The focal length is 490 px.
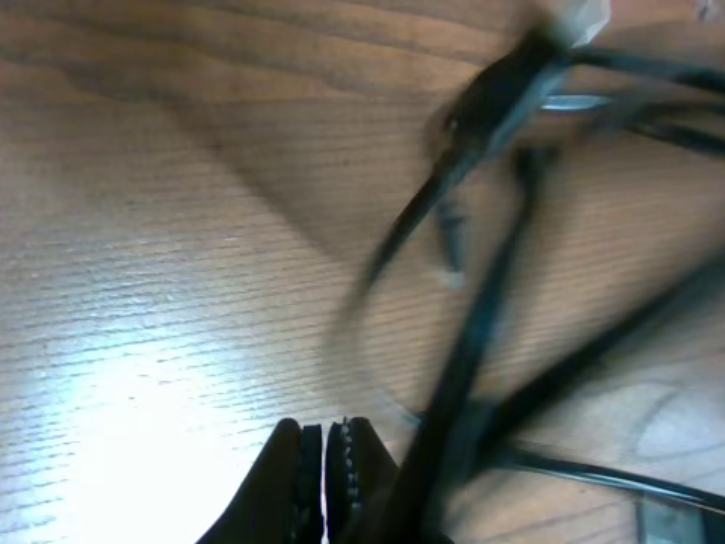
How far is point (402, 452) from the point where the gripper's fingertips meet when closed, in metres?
0.16

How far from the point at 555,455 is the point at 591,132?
0.591 ft

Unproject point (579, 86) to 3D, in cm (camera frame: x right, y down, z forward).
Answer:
(10.6, -9.1, 25.0)

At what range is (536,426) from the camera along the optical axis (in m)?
0.28

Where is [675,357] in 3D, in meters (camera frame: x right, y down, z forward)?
(0.195, 0.053, 0.320)

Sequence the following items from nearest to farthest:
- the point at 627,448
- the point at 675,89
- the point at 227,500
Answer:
the point at 227,500 → the point at 675,89 → the point at 627,448

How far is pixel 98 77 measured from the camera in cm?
16.1

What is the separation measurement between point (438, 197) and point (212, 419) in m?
0.14

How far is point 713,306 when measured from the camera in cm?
32.7

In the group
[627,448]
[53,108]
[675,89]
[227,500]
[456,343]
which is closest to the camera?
[53,108]

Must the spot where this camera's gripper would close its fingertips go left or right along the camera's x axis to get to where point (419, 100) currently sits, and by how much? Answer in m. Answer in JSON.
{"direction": "right", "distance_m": 0.032}

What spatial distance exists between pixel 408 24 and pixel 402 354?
0.14 meters

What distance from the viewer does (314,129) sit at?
0.20 metres

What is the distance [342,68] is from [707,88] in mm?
222

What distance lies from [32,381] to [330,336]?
11.6 centimetres

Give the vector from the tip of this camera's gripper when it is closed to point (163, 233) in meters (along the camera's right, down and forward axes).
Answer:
(-0.066, -0.048, 0.084)

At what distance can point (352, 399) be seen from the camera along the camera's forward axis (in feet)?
0.74

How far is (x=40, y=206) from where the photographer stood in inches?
6.31

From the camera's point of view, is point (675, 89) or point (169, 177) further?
point (675, 89)

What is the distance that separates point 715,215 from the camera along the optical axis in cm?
31.1

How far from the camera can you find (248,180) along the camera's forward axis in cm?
18.9

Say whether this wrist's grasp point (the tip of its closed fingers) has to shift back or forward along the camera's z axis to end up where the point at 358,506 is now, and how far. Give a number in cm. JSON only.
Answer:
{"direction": "back", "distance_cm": 2.6}

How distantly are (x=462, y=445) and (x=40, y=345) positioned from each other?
200mm

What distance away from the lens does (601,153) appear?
10.39 inches

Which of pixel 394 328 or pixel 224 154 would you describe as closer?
pixel 224 154

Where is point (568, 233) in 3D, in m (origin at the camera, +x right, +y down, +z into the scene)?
(0.107, -0.020, 0.264)
